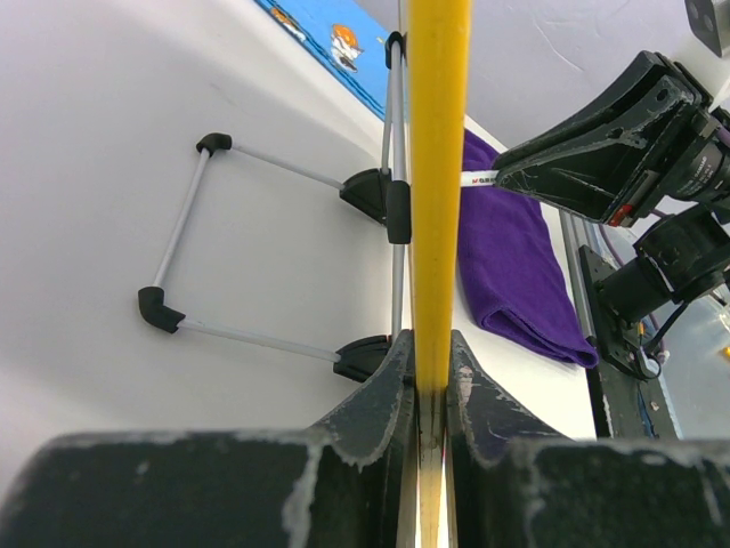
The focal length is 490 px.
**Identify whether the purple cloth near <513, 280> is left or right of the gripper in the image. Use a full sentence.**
To line up with the purple cloth near <513, 280>, the gripper must shift right.

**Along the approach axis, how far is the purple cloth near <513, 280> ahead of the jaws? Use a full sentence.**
Depth-wise, along the approach, the purple cloth near <513, 280> lies in front of the fingers by 200 millimeters.

